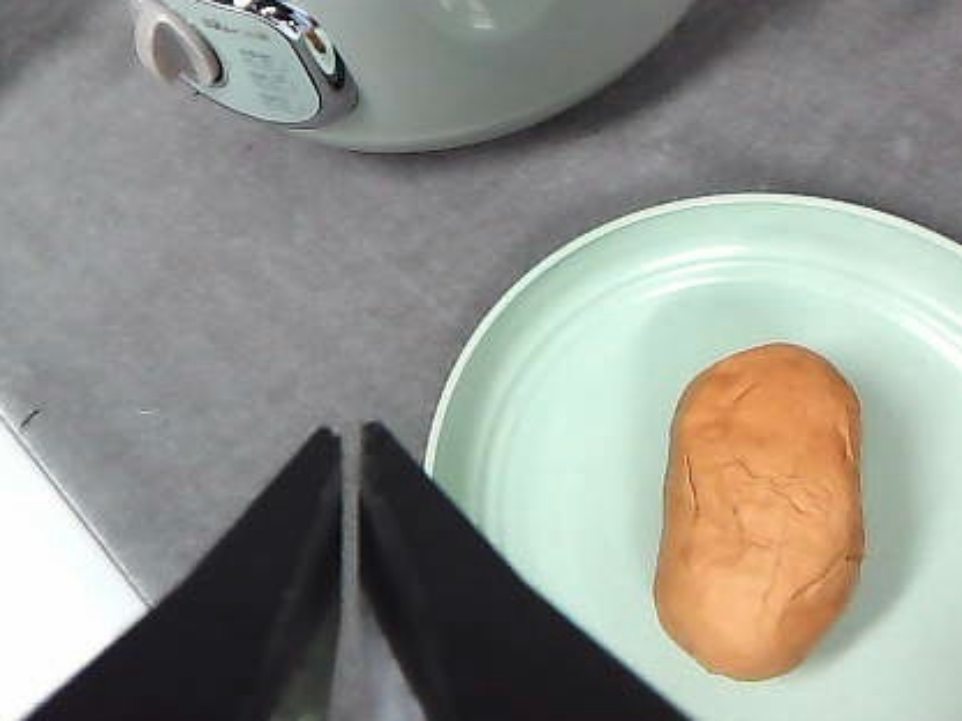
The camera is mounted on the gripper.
**Question:** Please tell me how long the potato is.
**Answer:** ~88mm

